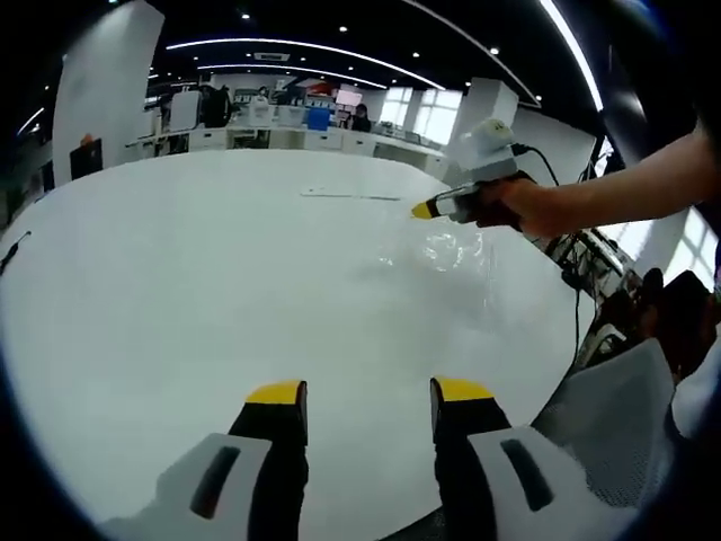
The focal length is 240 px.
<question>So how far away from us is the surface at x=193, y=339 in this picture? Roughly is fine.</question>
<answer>19 cm</answer>
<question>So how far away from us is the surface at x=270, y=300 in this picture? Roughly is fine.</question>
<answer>26 cm</answer>
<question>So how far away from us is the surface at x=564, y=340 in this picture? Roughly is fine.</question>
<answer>31 cm</answer>
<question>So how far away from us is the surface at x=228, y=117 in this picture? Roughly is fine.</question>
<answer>154 cm</answer>
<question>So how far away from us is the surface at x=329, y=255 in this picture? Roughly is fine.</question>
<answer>36 cm</answer>
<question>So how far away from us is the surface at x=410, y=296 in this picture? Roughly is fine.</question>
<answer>32 cm</answer>
